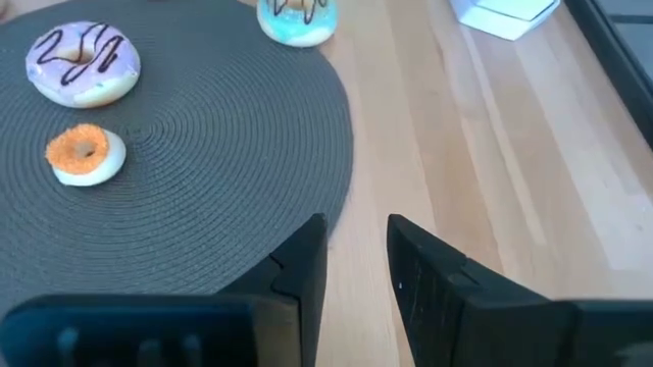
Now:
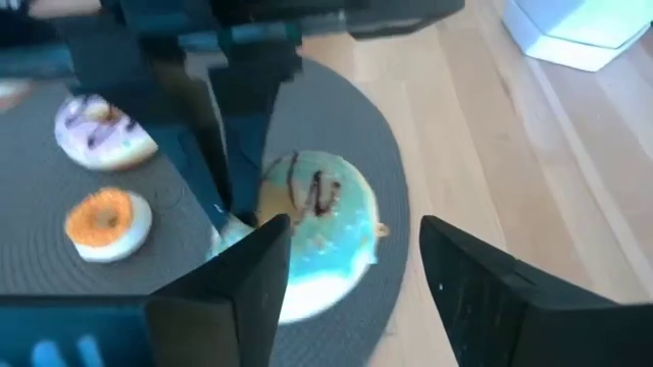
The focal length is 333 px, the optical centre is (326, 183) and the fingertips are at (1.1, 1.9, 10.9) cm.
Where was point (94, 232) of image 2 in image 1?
[74, 162]
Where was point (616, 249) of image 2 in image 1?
[508, 184]
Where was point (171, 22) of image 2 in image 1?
out of view
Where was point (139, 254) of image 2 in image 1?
[115, 180]
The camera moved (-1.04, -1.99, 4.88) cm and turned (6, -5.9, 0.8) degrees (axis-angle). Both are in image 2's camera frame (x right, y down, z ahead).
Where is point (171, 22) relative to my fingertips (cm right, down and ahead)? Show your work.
Match in image 1: out of view, so can't triangulate
Depth ≈ 10.2 cm
Right of the camera = (x − centre x) × depth / focal length = (171 − 326) × 10.2 / 333 = -4.7 cm
Down from the camera = (y − centre y) × depth / focal length = (22 − 183) × 10.2 / 333 = -4.9 cm
From the fingertips = (right, down, depth) − fingertips = (-4.7, -4.9, 10.2) − (1.1, 1.9, 10.9) = (-5.8, -6.8, -0.7) cm
Between the fingers? no
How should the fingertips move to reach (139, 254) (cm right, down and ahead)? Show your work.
Match in image 1: (115, 180)
Lens distortion: small
With the camera's turn undone = (115, 180) rotated by (-6, 5.9, -0.8) degrees = (160, 217)
Disparity in y = 217 − 254 = -37 px
Pixels from centre = 217 − 183 = 34 px
Depth = (focal length × move down − pixels from centre × move ahead) / disparity = (333 × (-1.99) − 34 × 4.88) / (-37) = (-662.67 − 165.92) / (-37) = -828.59 / (-37) = 22.4 cm
Right of the camera = (x − centre x) × depth / focal length = (139 − 326) × 22.4 / 333 = -12.6 cm
Down from the camera = (y − centre y) × depth / focal length = (254 − 183) × 22.4 / 333 = 4.8 cm
From the fingertips = (right, down, depth) − fingertips = (-12.6, 4.8, 22.4) − (1.1, 1.9, 10.9) = (-13.7, 2.9, 11.5) cm
Between the fingers? no
